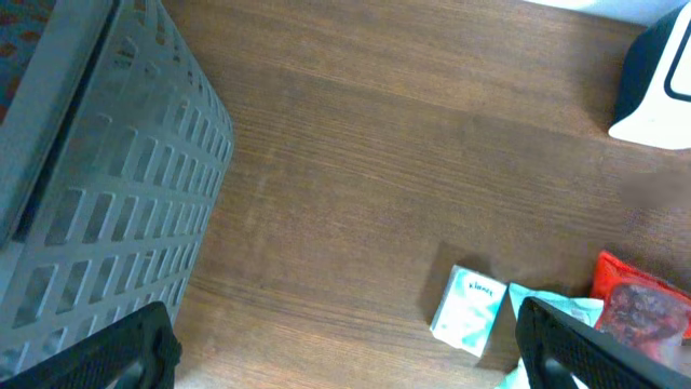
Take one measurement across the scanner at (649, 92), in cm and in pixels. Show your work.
True span ≈ 12.6 cm
Opposite edges: (649, 27), (649, 145)
Span in pixels = 145 − 27 = 118 px
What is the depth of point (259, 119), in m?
0.403
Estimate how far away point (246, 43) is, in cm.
41.3
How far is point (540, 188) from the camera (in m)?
0.390
